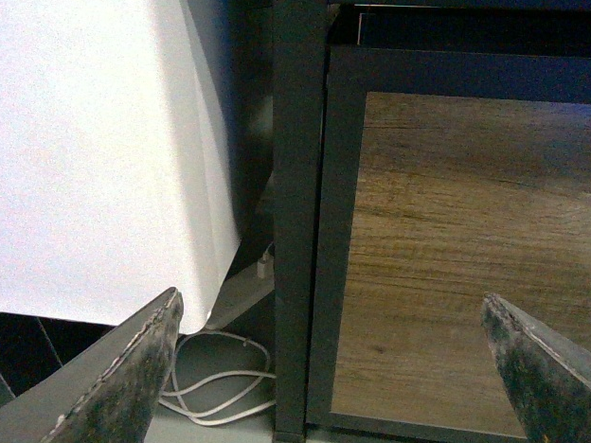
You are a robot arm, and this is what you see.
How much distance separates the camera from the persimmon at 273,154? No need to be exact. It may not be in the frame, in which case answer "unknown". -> unknown
From the white sheet at 100,155, how far is the spot at pixel 119,284? No need to be exact. It may not be in the frame, in which case answer "unknown". -> Roughly 108 millimeters
camera to the spot at pixel 494,151 distance pls
No need to be exact. -> Roughly 294 millimeters
